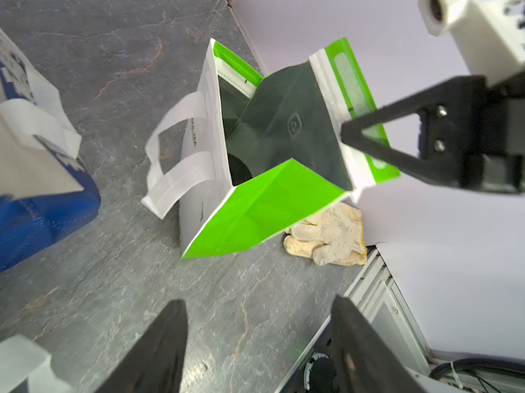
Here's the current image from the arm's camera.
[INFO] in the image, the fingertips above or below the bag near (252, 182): below
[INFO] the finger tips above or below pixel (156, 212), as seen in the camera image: below
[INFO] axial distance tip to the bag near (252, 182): 10.3 cm
